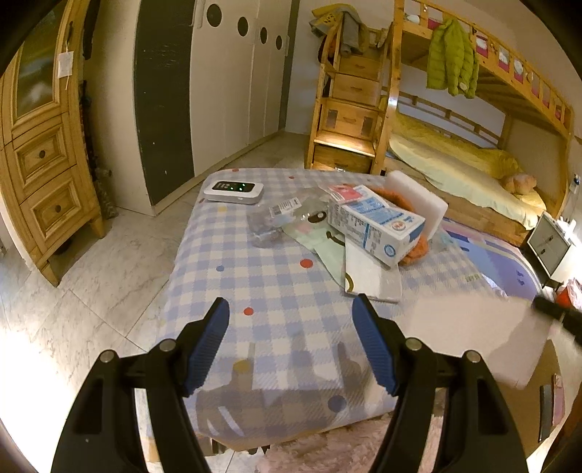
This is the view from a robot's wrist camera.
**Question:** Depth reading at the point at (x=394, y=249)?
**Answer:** About 21.3 centimetres

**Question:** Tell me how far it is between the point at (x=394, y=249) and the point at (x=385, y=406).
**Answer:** About 15.2 centimetres

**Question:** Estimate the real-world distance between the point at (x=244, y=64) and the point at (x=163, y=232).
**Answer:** About 134.3 centimetres

